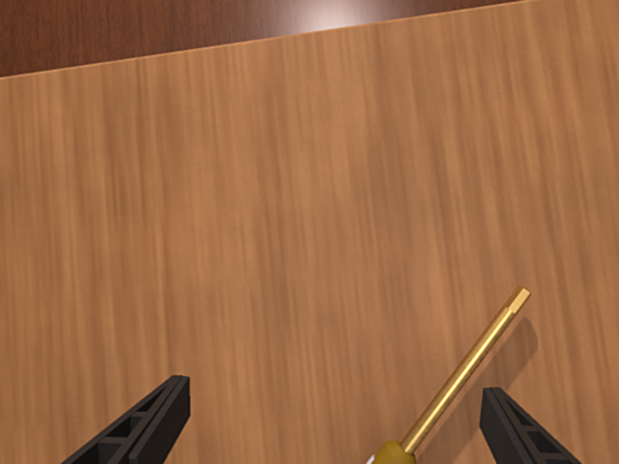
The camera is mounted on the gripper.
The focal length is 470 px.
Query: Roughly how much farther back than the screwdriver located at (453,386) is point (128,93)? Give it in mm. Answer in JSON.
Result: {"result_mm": 42}
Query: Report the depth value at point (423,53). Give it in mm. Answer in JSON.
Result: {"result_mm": 193}
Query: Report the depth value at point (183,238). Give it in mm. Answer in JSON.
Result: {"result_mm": 203}
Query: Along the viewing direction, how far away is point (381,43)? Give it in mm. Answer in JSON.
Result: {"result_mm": 196}
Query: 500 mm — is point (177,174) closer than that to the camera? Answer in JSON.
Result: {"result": true}
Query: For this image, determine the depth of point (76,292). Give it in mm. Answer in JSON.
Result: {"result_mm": 209}
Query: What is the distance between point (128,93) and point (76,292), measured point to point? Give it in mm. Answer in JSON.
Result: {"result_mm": 89}
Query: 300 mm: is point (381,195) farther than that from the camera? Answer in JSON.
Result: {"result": false}
